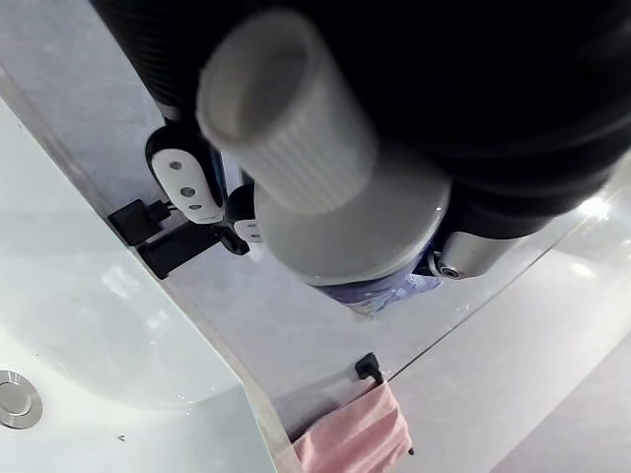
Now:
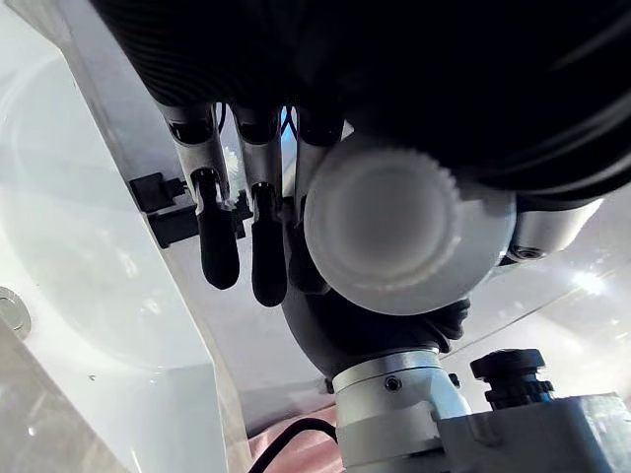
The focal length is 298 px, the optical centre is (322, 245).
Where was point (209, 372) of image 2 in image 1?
[240, 395]
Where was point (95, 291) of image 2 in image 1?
[100, 344]
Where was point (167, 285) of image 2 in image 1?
[177, 318]
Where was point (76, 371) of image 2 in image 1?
[104, 433]
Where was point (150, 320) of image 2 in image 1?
[168, 359]
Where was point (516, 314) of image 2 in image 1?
[531, 258]
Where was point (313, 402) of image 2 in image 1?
[348, 391]
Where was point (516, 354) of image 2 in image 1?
moved
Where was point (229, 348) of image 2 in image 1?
[255, 360]
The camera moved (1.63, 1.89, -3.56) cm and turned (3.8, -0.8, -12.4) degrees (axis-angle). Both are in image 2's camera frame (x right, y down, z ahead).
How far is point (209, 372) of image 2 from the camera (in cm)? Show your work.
Match in image 1: (240, 395)
Lens distortion: small
With the camera's turn undone = (240, 395) rotated by (-3.8, 0.8, 12.4) degrees = (208, 398)
Shift in y = 398 − 372 = 26 px
Pixels from centre = 398 − 245 = 153 px
Depth = (focal length × move down − pixels from centre × move ahead) / shift = (298 × 1.89 − 153 × (-3.56)) / 26 = (563.22 − (-544.68)) / 26 = 1107.9 / 26 = 42.6 cm
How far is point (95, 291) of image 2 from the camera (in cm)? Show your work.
Match in image 1: (100, 344)
Lens distortion: small
With the camera's turn undone = (100, 344) rotated by (-3.8, 0.8, 12.4) degrees = (84, 315)
Shift in y = 315 − 291 = 24 px
Pixels from centre = 315 − 245 = 70 px
Depth = (focal length × move down − pixels from centre × move ahead) / shift = (298 × 1.89 − 70 × (-3.56)) / 24 = (563.22 − (-249.2)) / 24 = 812.42 / 24 = 33.9 cm
